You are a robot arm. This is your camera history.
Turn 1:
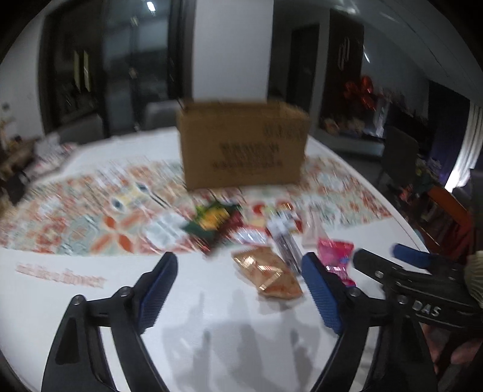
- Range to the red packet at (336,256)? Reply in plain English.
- The photo places the red packet at (336,256) at a depth of 21.9 cm.
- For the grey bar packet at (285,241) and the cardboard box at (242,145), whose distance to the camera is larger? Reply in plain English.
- Between the grey bar packet at (285,241) and the cardboard box at (242,145), the greater distance from the camera belongs to the cardboard box.
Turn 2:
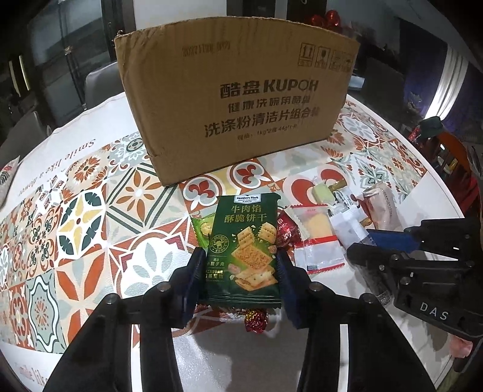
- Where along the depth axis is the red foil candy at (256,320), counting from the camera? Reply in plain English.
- The red foil candy at (256,320) lies at roughly 10.4 cm from the camera.
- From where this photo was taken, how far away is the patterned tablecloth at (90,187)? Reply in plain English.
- The camera sees the patterned tablecloth at (90,187) at a depth of 18.7 cm.
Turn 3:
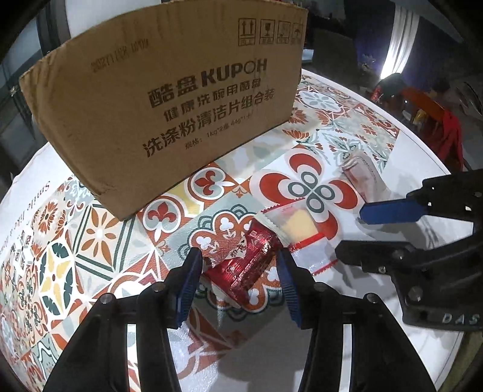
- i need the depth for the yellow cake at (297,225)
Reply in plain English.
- The distance between the lens and the yellow cake at (297,225) is 13.4 cm.
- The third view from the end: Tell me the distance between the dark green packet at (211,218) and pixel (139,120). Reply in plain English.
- Taking depth into account, the dark green packet at (211,218) and pixel (139,120) are 155.3 cm apart.
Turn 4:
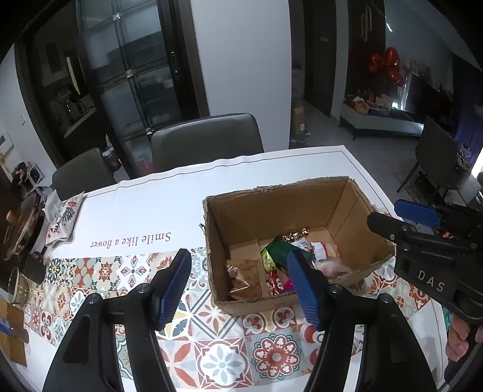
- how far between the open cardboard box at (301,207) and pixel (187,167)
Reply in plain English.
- The distance from the open cardboard box at (301,207) to pixel (187,167) is 39.2 cm.
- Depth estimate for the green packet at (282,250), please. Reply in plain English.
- Measured from the camera, the green packet at (282,250) is 33.2 cm away.
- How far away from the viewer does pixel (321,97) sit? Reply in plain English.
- Relative to the camera, pixel (321,97) sits at a depth of 242.7 cm.
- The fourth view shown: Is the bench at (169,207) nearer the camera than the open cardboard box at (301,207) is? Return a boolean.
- false
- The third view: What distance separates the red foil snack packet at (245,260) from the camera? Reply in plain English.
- Seen from the camera, the red foil snack packet at (245,260) lies at a depth of 11.3 cm.
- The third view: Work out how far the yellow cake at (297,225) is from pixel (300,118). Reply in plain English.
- Measured in 3D, the distance from the yellow cake at (297,225) to pixel (300,118) is 17.0 cm.
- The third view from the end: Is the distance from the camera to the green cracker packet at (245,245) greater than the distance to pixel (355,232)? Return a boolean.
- false
